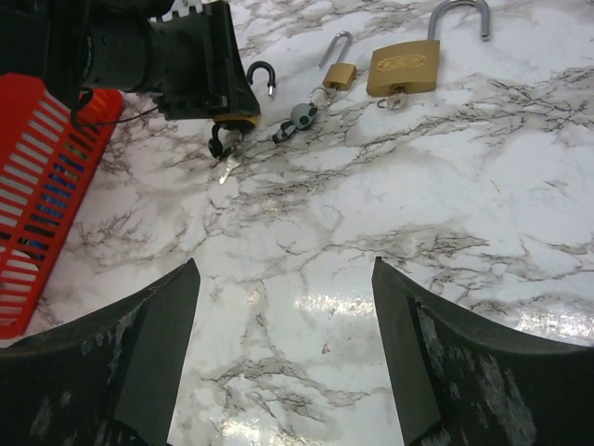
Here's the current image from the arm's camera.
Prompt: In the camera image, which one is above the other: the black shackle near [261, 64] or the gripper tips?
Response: In the camera image, the black shackle near [261, 64] is above the gripper tips.

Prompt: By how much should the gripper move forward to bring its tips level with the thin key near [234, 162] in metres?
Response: Still 0.250 metres.

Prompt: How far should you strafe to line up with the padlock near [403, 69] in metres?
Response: Around 0.109 metres to the right.

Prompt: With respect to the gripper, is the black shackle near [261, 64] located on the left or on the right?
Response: Left, I think.

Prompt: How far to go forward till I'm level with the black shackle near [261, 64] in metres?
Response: Around 0.352 metres to go.

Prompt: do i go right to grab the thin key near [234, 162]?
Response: No

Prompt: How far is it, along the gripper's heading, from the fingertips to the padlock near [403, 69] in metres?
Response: 0.260 metres or so.

